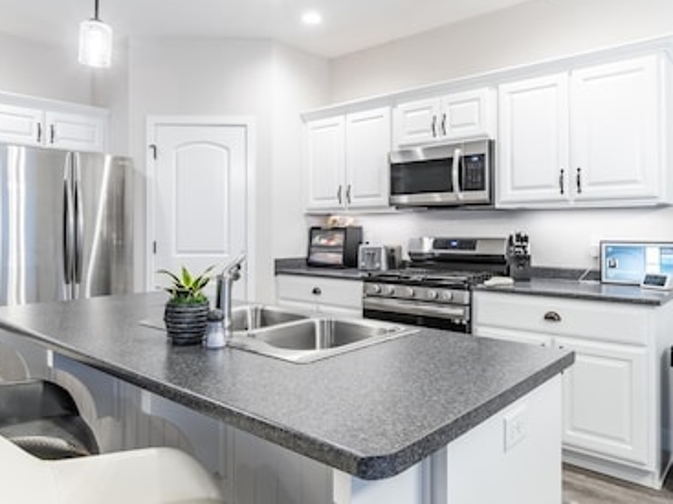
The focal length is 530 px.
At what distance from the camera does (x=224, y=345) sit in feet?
5.09

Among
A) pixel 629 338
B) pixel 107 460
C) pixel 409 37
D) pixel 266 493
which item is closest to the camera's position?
pixel 107 460

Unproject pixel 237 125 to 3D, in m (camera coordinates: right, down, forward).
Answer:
(-0.82, -1.06, 4.32)

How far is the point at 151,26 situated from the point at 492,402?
402 centimetres

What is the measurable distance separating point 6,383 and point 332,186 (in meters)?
2.94

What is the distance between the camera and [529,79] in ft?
10.5

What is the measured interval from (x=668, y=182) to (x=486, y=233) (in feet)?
4.00

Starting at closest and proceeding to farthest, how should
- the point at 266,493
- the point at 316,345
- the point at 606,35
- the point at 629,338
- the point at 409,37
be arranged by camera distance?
1. the point at 266,493
2. the point at 316,345
3. the point at 629,338
4. the point at 606,35
5. the point at 409,37

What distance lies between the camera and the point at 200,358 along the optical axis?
1.43 metres

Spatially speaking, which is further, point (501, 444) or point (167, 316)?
point (167, 316)

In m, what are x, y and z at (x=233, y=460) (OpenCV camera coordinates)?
(-0.29, 0.58, 1.52)

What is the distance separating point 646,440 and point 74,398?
8.35 feet

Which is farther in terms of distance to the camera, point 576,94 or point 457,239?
point 457,239

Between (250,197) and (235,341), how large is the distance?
288 cm

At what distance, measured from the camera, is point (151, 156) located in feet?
14.1

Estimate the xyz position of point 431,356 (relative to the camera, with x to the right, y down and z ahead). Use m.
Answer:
(0.26, 0.28, 1.47)

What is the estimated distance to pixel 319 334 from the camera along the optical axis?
77.2 inches

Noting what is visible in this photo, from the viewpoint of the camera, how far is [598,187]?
297cm

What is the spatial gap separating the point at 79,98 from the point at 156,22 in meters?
1.27

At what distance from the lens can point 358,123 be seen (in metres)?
4.14

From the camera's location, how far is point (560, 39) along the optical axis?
3420 millimetres

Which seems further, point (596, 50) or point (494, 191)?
point (494, 191)

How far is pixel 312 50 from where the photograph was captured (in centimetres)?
462
